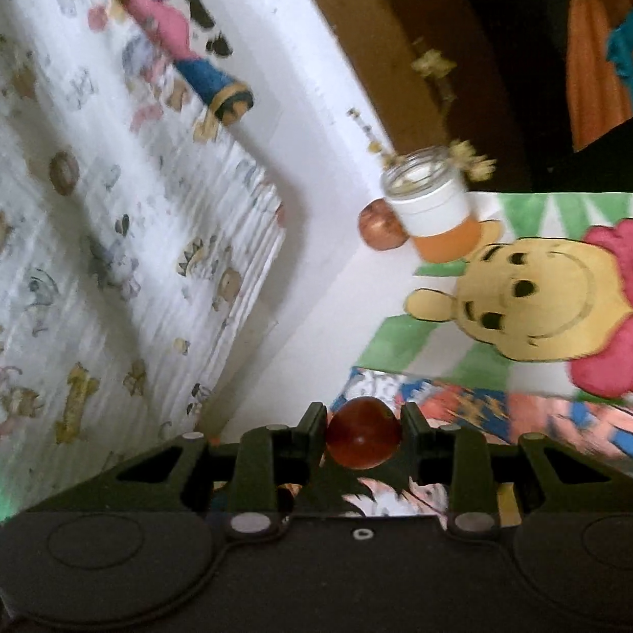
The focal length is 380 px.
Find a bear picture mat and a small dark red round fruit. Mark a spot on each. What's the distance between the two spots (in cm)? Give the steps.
Bear picture mat: pixel (615, 306), depth ≈ 27.5 cm
Small dark red round fruit: pixel (364, 440), depth ≈ 13.4 cm
Difference across the image ≈ 22.2 cm
Depth difference = 27.5 − 13.4 = 14.1 cm
Distance = √(difference across the image² + depth difference²) = √(22.2² + 14.1²) = 26.3 cm
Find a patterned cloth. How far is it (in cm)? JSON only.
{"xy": [78, 234], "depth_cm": 24.4}
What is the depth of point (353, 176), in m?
0.49
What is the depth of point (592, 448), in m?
0.21
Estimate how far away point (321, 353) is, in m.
0.41
